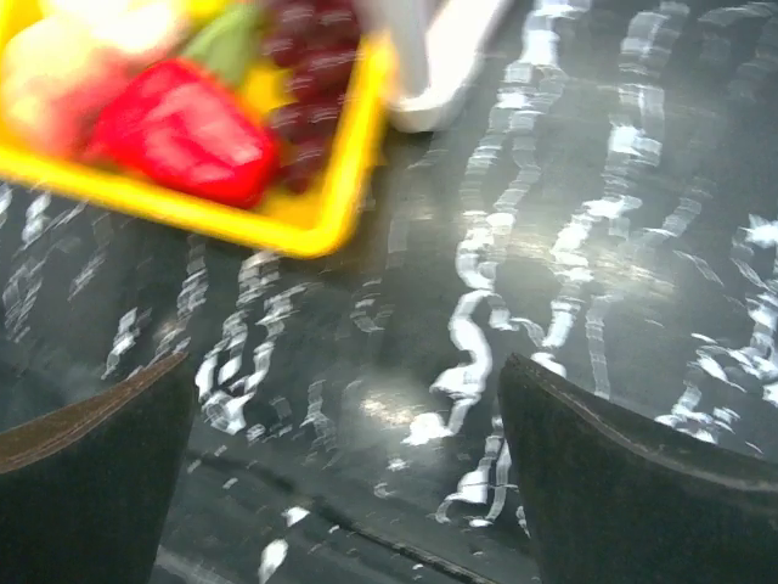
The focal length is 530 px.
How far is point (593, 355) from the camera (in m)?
0.292
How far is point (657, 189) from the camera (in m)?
0.287
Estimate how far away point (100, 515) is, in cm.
9.4
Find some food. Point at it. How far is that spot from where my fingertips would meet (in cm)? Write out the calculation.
Where the fingertips would meet: pixel (324, 360), depth ≈ 14.9 cm
Food: pixel (174, 130), depth ≈ 27.7 cm
Forward = object depth − fingertip depth = 27.7 − 14.9 = 12.8 cm
Right of the fingertips ≈ -8.6 cm
Down from the fingertips ≈ -10.5 cm
Straight-line distance = √(forward² + right² + down²) = √(12.8² + (-8.6)² + (-10.5)²) = 18.7 cm
